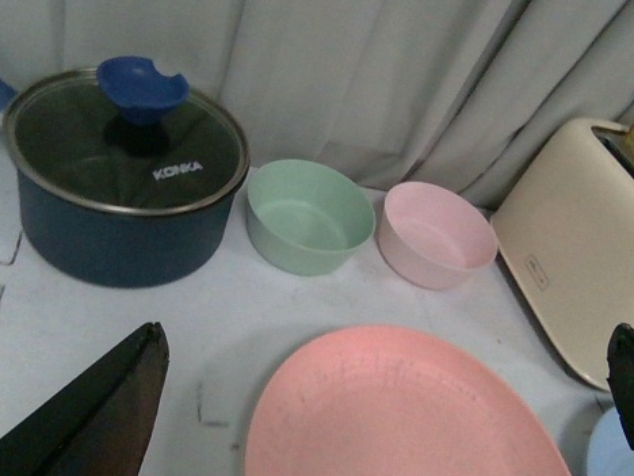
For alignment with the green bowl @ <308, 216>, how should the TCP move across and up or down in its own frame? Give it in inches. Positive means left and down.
[+1.1, +7.7]
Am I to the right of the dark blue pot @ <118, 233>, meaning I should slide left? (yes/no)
yes
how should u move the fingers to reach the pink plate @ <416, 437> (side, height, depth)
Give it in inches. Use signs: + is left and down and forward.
[-2.1, +10.2, +6.9]
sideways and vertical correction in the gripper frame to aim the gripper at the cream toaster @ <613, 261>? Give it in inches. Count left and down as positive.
[-9.0, +7.4]
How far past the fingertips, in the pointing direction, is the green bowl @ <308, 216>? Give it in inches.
14.9
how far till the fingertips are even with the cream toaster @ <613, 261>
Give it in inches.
11.4
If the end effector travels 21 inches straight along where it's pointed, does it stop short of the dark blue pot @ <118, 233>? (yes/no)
no
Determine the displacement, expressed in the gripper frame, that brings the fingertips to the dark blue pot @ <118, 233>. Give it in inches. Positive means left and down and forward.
[+5.7, +4.6, +8.7]
